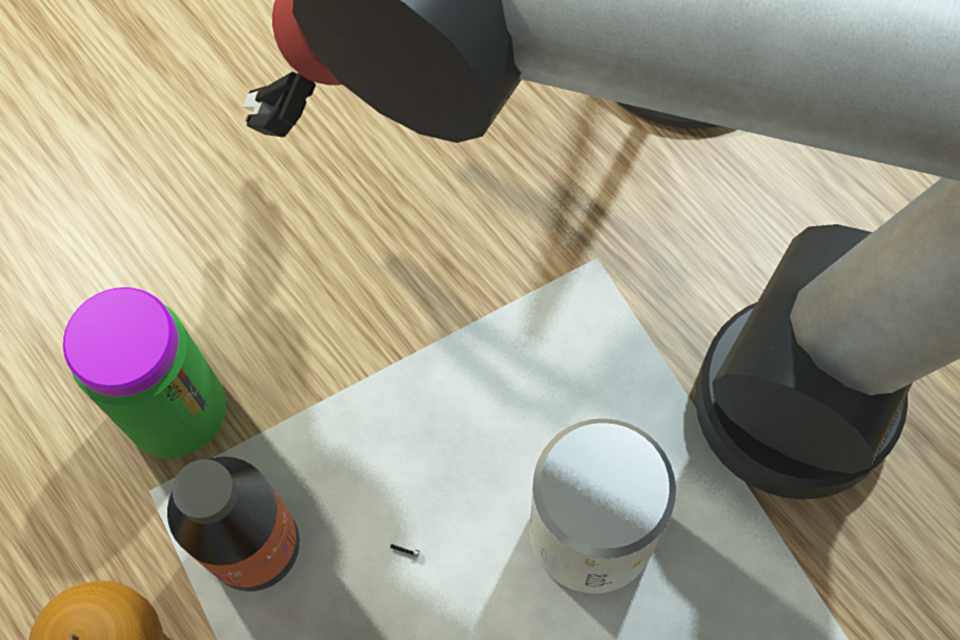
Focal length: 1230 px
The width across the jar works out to six centimetres.
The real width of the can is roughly seven centimetres.
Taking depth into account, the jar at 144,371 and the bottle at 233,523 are nine centimetres apart.
